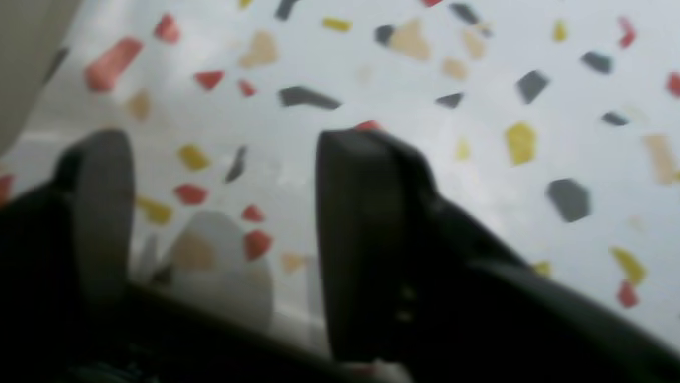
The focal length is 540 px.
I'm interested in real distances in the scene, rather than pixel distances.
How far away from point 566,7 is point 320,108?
0.10 metres

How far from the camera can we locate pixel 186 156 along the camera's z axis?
16.3 centimetres

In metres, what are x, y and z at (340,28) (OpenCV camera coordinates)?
(-0.001, -0.055, 0.188)

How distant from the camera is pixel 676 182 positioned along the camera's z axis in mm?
202

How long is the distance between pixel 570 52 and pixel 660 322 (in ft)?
0.30

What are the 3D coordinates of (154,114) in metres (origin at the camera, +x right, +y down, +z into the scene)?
(-0.058, -0.024, 0.163)

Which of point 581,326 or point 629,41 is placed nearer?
point 581,326

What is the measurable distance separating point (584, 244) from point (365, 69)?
0.296 feet

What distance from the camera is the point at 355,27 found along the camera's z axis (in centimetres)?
18.9

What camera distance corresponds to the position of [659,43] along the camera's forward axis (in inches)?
8.32

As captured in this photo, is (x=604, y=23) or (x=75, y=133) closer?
(x=75, y=133)

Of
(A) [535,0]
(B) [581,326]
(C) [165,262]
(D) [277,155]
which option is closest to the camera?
(B) [581,326]

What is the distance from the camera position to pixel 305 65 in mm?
182

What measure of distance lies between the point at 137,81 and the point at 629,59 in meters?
0.17

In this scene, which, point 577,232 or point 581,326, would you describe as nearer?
point 581,326

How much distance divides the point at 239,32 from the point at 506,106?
0.09m

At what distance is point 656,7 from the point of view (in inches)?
8.43

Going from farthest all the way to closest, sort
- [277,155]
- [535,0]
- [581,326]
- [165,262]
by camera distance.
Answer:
[535,0] → [277,155] → [165,262] → [581,326]

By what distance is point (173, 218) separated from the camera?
148 millimetres

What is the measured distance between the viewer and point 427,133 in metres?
0.19

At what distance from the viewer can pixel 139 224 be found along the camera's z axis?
142mm

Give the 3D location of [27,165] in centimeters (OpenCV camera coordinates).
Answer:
(-8.7, -0.8, 13.8)

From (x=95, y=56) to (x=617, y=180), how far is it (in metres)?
0.17
